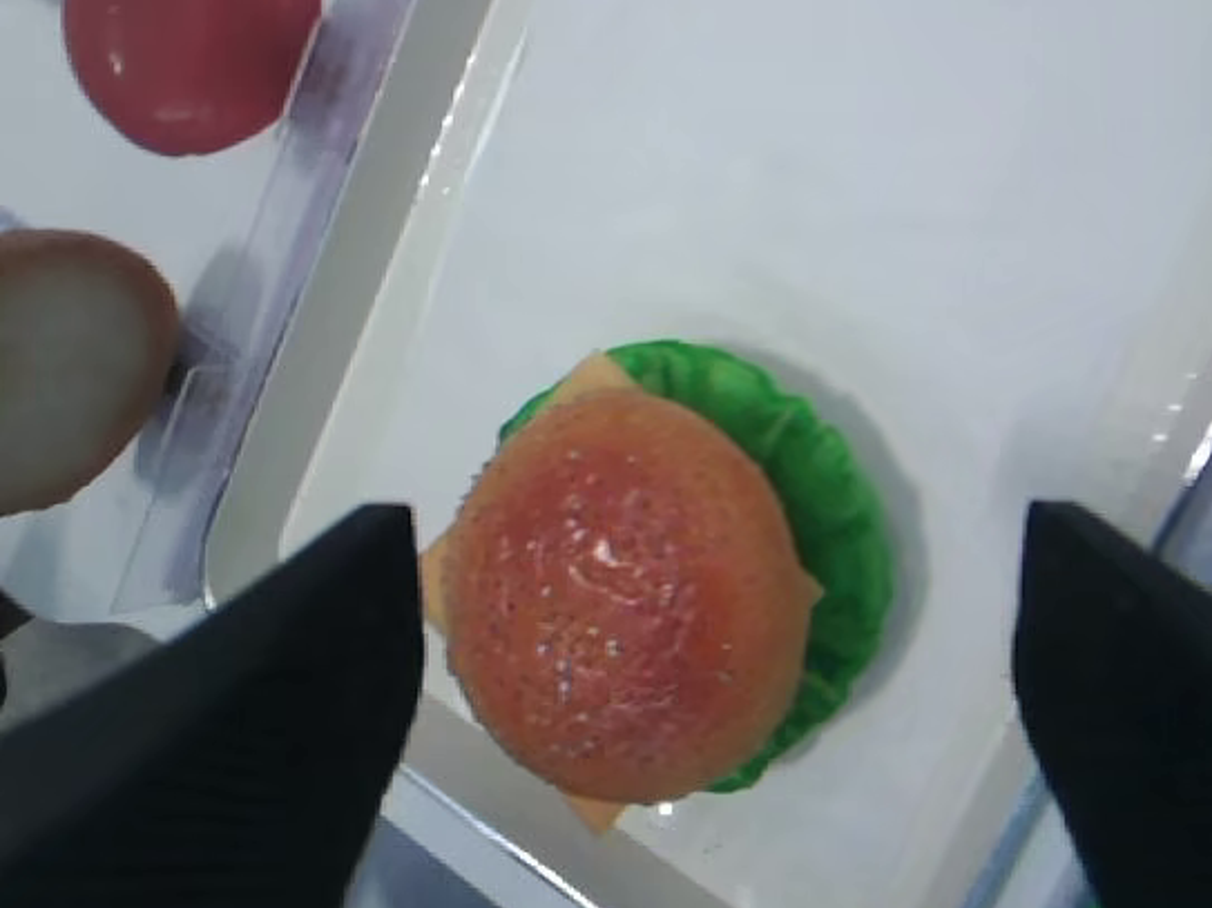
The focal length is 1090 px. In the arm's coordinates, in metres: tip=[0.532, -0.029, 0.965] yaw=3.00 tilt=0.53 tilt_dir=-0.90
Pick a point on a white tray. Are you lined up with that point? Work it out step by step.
White tray: at (889, 128)
Spot straight below the gripper: (981, 433)
Error right in the picture ~ -0.026 m
Error up in the picture ~ 0.081 m
Picture right, in the arm's axes = (cos(yaw), sin(yaw)) = (cos(3.00), sin(3.00)) = (-0.990, 0.141)
Picture up, in the arm's axes = (-sin(yaw), cos(yaw)) = (-0.141, -0.990)
Move = error right * picture right + error up * picture up = -0.026 * (-0.990, 0.141) + 0.081 * (-0.141, -0.990) = (0.014, -0.084) m
Target = tip + move = (0.532, -0.029) + (0.014, -0.084) = (0.546, -0.113) m
Distance to move = sqrt(0.014**2 + (-0.084)**2) = 0.085 m
Lined up (within 0.02 m)? 0.085 >= 0.02, so no
